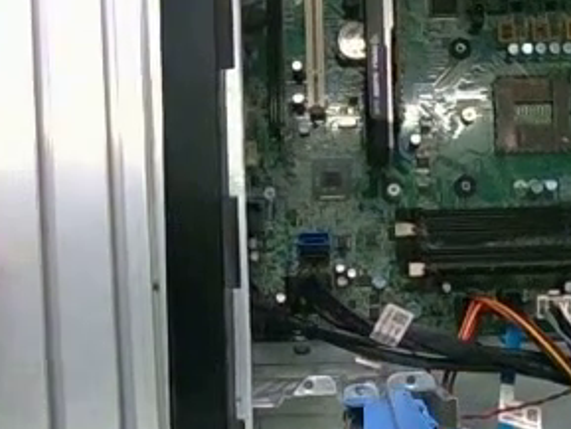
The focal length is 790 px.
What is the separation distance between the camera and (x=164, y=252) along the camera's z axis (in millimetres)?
267

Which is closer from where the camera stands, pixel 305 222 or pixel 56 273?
pixel 305 222

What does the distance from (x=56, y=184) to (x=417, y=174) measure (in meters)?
0.20

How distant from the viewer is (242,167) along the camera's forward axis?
0.910ft

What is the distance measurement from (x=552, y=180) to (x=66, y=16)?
0.29m

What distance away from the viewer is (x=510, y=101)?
0.42 meters

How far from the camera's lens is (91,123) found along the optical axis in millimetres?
461

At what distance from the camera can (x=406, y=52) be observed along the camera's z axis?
0.43 m

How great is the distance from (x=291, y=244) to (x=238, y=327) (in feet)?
0.51

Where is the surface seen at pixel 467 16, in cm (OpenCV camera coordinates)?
(9.9, -10.6, 43.1)

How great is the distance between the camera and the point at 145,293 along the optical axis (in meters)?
0.44

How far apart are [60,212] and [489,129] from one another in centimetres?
24.2

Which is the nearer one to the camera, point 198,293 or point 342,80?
point 198,293

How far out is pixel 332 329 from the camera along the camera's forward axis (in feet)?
1.17

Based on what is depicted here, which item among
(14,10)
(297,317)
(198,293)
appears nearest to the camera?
(198,293)

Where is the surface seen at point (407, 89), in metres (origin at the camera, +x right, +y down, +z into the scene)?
(0.067, -0.066, 0.429)

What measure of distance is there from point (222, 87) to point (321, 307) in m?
0.13

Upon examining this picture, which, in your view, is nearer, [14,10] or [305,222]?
[305,222]

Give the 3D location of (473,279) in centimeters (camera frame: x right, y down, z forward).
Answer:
(9.8, 3.4, 40.3)

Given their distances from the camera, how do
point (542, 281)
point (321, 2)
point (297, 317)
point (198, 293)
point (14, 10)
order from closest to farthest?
1. point (198, 293)
2. point (297, 317)
3. point (542, 281)
4. point (321, 2)
5. point (14, 10)

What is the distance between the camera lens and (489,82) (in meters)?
0.42

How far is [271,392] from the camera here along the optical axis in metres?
0.28

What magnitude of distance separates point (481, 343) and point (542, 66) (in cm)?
15.6
